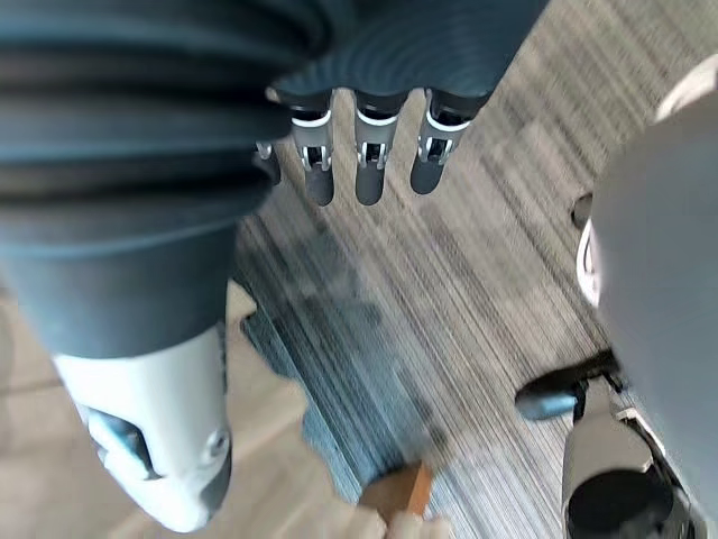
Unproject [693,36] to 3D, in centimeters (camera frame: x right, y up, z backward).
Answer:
(50.9, 36.4, -47.8)

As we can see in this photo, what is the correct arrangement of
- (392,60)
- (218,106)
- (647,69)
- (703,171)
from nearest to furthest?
(218,106)
(392,60)
(703,171)
(647,69)

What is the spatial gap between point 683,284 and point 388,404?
2.051 feet

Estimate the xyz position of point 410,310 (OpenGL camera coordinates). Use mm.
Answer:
(117, -54, -659)

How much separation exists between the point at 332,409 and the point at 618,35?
82.4 centimetres

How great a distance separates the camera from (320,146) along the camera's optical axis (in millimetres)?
143

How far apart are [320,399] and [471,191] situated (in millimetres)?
525

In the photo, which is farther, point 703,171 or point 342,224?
point 342,224

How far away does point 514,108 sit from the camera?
0.560m

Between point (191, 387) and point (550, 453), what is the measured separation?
728 mm

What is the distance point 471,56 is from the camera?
72mm

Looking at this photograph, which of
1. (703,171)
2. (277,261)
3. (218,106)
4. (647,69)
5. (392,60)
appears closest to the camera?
(218,106)

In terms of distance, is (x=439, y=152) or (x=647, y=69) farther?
(x=647, y=69)

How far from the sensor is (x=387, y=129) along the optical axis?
14.1 cm

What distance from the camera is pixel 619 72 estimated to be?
0.508 metres

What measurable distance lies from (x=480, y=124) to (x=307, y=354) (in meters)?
0.558

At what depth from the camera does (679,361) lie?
12.7 cm

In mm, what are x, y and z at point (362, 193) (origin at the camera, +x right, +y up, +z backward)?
(7, 51, -193)

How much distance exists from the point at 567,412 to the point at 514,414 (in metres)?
0.084

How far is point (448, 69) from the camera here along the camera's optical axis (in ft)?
0.246

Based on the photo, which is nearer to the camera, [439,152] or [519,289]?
[439,152]

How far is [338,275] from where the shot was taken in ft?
2.296

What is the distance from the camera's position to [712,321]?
115 mm
